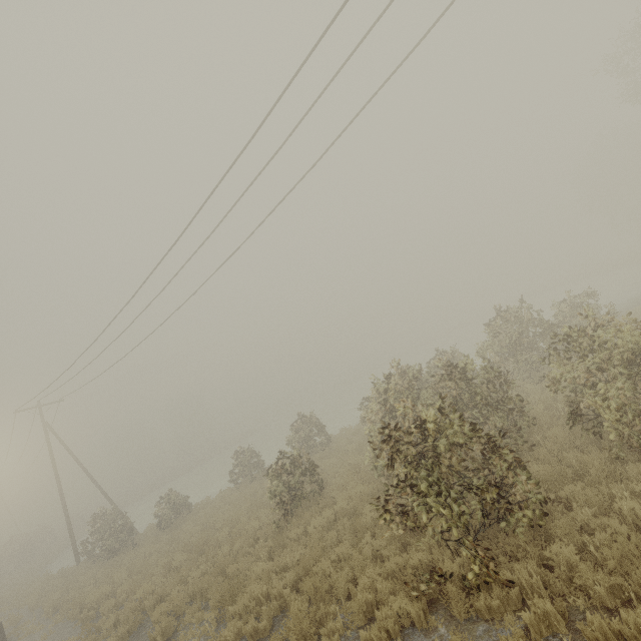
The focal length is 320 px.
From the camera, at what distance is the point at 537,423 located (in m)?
9.59

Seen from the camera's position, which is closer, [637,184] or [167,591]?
[167,591]

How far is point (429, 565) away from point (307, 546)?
370 cm

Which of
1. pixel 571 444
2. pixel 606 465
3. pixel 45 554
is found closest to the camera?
pixel 606 465

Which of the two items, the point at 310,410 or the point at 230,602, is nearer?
the point at 230,602

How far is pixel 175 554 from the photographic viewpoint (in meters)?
14.0

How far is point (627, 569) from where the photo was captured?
458 centimetres

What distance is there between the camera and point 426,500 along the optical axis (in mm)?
5812

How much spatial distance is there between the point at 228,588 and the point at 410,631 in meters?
5.34

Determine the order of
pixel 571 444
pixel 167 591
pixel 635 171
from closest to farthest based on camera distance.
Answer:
pixel 571 444 < pixel 167 591 < pixel 635 171

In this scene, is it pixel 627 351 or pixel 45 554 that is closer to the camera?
pixel 627 351

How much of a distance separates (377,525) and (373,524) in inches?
5.6

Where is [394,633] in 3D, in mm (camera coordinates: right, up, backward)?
(1265, -5379, -5508)

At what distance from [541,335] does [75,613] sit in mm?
22681

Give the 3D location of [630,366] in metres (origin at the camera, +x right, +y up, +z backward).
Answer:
(6.88, -1.01, -7.11)

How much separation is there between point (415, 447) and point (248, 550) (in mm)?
8703

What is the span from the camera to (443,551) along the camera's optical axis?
653 centimetres

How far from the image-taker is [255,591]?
8297 mm

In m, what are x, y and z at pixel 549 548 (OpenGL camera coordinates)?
(4.08, -4.06, -5.71)

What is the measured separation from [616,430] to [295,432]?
53.8ft

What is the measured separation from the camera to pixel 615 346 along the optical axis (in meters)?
7.61
